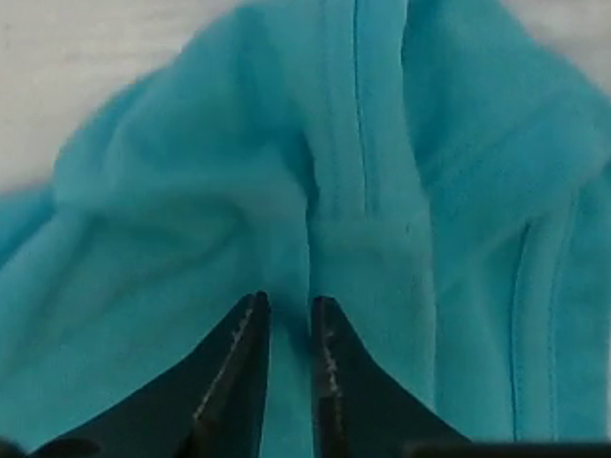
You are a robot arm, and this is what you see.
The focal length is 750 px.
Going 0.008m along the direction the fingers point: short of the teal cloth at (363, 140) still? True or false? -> true
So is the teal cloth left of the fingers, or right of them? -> Right, that's it.
